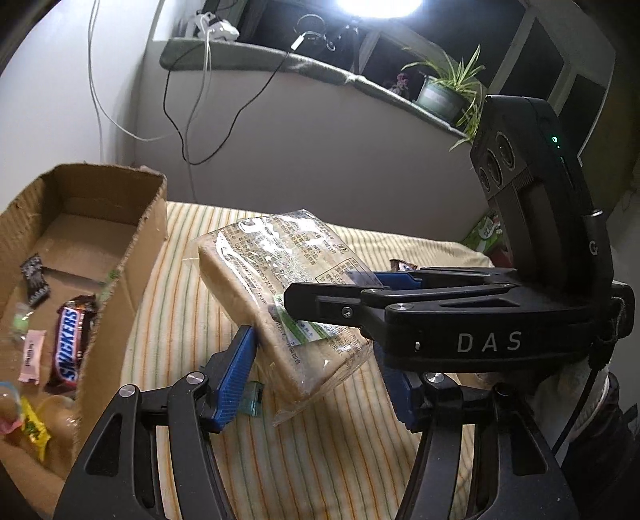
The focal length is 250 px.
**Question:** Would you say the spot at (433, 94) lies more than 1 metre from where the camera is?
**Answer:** no

